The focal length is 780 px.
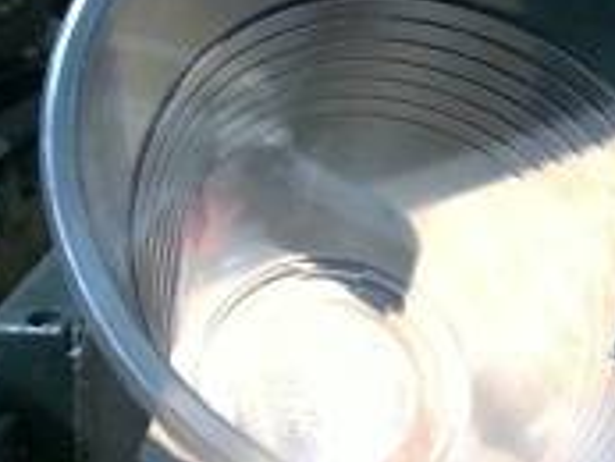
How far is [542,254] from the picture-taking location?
0.445 feet

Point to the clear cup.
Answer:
(467, 211)

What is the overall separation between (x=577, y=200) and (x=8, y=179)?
0.405 ft

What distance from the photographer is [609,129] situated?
113 millimetres

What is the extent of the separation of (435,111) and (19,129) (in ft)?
0.319

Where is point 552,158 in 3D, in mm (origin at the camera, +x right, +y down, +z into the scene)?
(41, -12, 126)

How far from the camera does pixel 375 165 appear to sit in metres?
0.145

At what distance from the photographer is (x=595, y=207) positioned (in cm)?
12.0

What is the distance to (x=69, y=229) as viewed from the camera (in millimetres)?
63

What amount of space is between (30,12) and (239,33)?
0.310 ft

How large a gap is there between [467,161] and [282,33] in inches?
1.87

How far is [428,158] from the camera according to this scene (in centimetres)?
14.3

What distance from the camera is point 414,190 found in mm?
150

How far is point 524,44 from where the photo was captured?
11.5 cm

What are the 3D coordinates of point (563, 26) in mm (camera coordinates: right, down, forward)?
(36, -29, 108)
